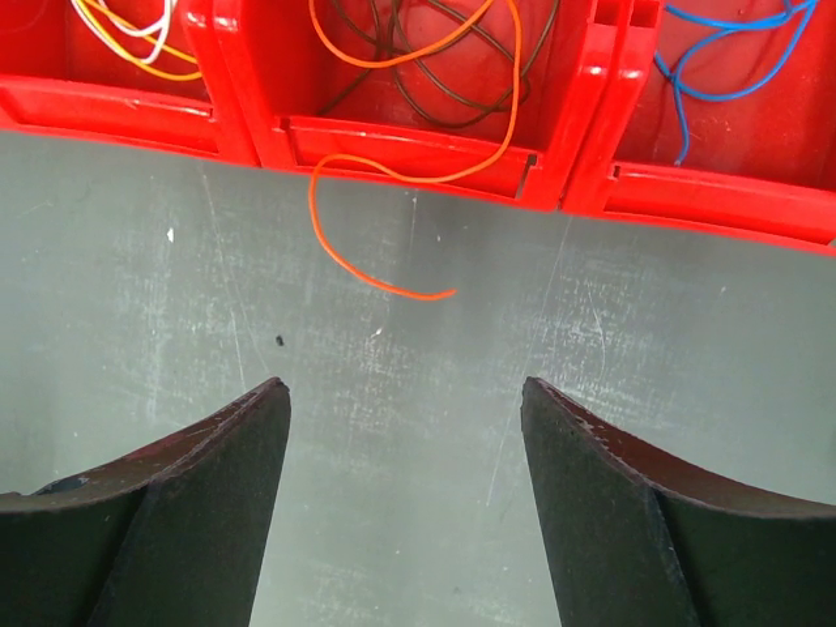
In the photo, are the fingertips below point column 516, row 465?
No.
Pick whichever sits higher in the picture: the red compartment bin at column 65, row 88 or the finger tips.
The red compartment bin at column 65, row 88.
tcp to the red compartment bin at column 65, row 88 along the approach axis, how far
11.6 centimetres.
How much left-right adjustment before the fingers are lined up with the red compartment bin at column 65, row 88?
Left by 13.3 centimetres.
